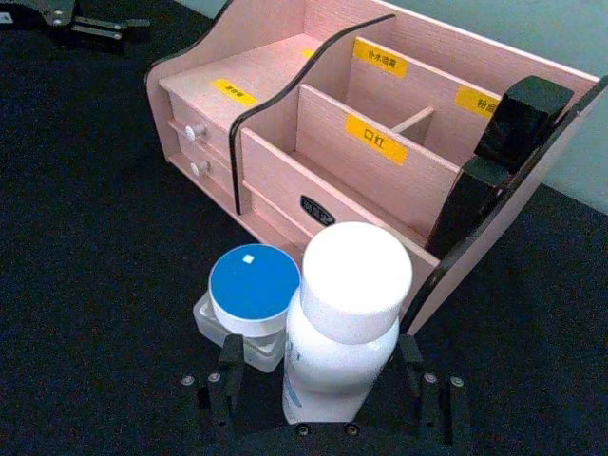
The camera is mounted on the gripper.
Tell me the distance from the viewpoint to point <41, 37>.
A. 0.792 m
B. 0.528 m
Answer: B
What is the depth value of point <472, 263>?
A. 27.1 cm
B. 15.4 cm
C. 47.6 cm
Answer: A
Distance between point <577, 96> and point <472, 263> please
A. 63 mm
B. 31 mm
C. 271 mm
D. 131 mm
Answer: D
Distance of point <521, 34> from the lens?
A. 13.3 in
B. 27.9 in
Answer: A
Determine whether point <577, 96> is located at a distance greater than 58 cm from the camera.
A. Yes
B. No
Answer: B
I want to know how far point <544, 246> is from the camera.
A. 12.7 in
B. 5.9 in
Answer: A
